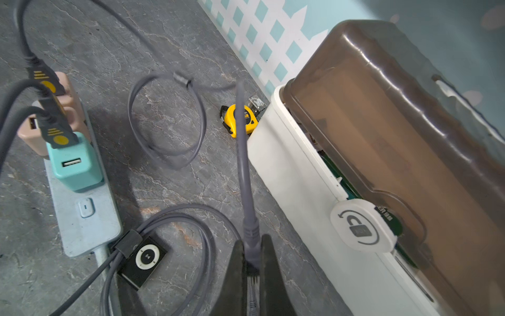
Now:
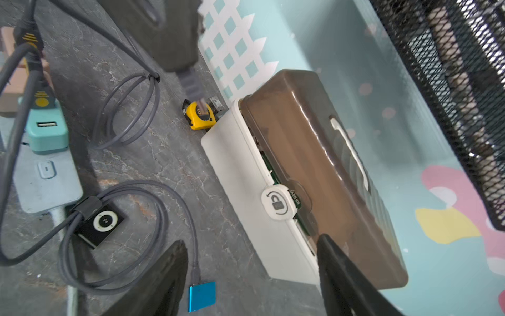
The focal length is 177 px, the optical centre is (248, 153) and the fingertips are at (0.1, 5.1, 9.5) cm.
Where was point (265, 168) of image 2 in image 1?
[330, 175]
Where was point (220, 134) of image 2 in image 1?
[264, 138]
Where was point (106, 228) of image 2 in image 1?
[148, 266]
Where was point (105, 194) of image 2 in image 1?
[146, 225]
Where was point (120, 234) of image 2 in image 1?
[165, 270]
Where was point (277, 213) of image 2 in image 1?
[360, 242]
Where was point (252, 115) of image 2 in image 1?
[300, 106]
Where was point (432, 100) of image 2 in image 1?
out of view
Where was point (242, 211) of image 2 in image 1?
[305, 230]
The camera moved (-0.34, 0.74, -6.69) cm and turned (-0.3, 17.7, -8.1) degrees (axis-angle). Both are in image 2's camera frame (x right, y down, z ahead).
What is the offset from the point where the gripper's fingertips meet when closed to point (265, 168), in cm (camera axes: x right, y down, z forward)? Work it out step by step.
Same point in image 1: (330, 175)
Lens distortion: small
Without the rotation = (330, 175) rotated by (0.3, -17.7, 8.1) degrees = (267, 179)
Parallax in y = 179 - 168 = 11 px
Pixels from centre = 179 - 153 = 26 px
Depth = (focal length * move down - pixels from centre * move ahead) / parallax = (177 * 0.74 - 26 * (-6.69)) / 11 = (130.98 - (-173.94)) / 11 = 304.92 / 11 = 27.7 cm
Right of the camera ~ 2.6 cm
Down from the camera ~ 2.2 cm
From the fingertips = (right, down, depth) - fingertips = (2.6, 2.2, 27.7) - (0.1, 5.1, 9.5) = (2.5, -2.9, 18.2) cm
Is that point where the fingertips would close? no
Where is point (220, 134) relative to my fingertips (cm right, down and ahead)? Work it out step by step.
Same point in image 1: (264, 138)
Lens distortion: small
Without the rotation = (264, 138) rotated by (0.3, -17.7, 8.1) degrees = (211, 135)
Parallax in x = 211 - 220 = -9 px, too small to triangulate
Depth by eye ~ 31.4 cm
Right of the camera ~ -5.0 cm
Down from the camera ~ -3.1 cm
From the fingertips = (right, down, depth) - fingertips = (-5.0, -3.1, 31.4) - (0.1, 5.1, 9.5) = (-5.1, -8.2, 21.9) cm
Is that point where the fingertips would close? no
